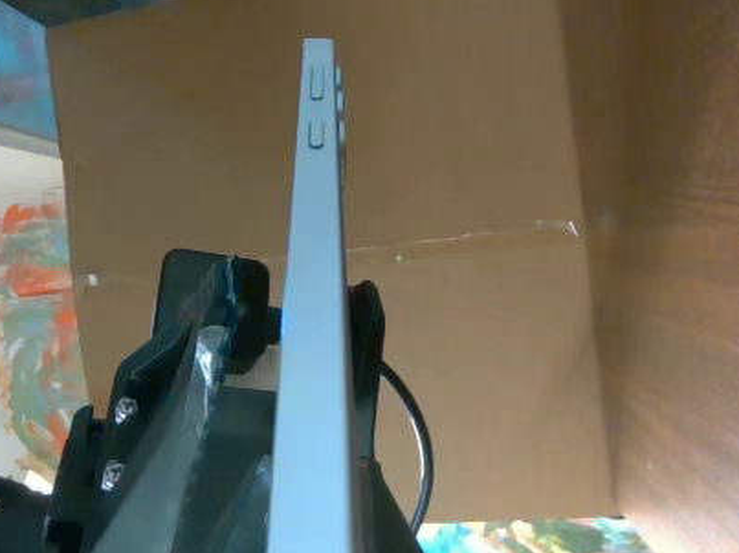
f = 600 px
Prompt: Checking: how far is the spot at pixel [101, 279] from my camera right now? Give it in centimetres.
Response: 91.6 cm from the camera.

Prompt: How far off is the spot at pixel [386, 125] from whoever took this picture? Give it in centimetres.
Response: The camera is 84.4 cm from the spot at pixel [386, 125].

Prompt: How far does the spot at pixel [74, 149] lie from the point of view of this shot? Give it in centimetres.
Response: It's 91.8 cm away.

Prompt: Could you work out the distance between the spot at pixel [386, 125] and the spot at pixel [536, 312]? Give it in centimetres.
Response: approx 33.2 cm

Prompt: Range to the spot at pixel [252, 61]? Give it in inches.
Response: Roughly 34.2 in.

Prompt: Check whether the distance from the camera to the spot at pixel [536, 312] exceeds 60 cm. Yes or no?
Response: Yes

